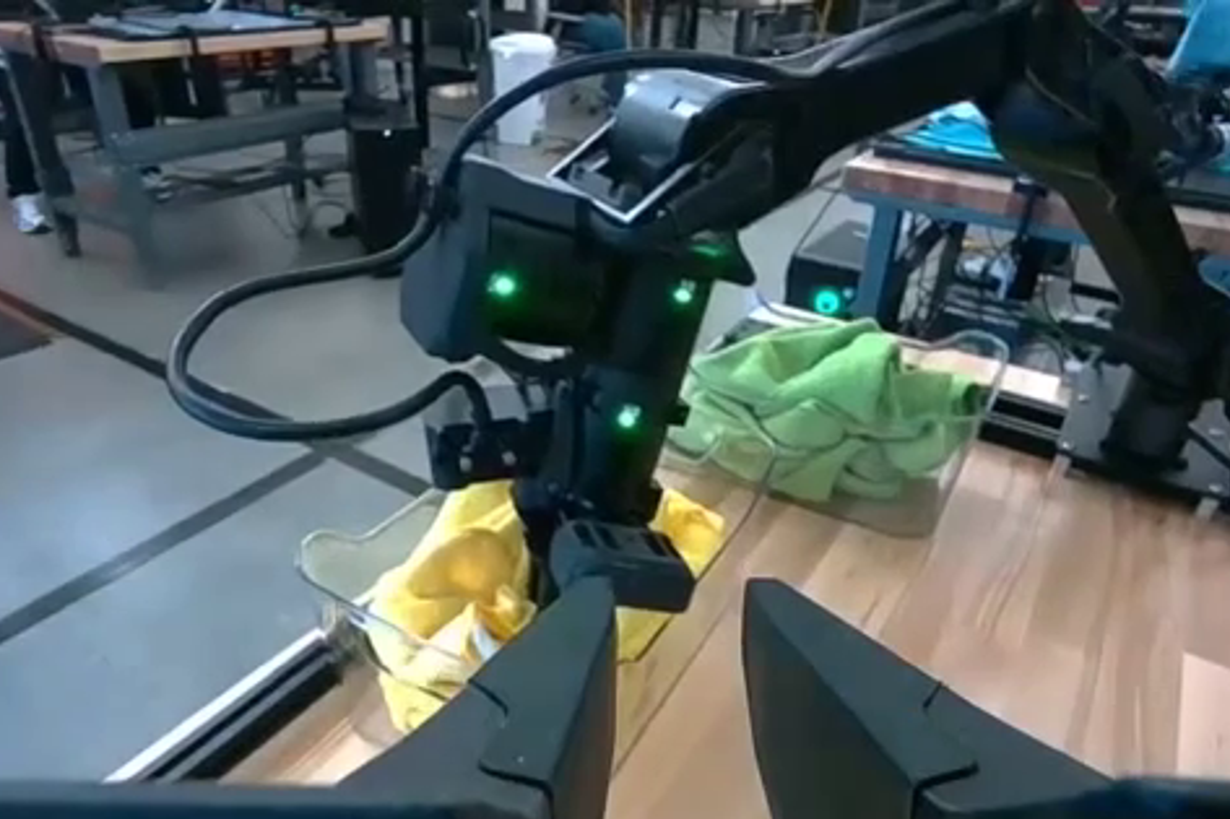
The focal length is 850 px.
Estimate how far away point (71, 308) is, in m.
3.064
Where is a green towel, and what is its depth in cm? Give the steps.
Position in the image: (810, 388)
Endpoints: (793, 494), (864, 321)
Size in the image = √((864 − 793)² + (494 − 321)²) = 187 px
True size ≈ 14.6 cm
Depth = focal length × true size / size in the image = 850 × 14.6 / 187 = 66.4 cm
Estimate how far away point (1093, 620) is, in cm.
54.8
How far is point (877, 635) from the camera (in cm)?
52.7
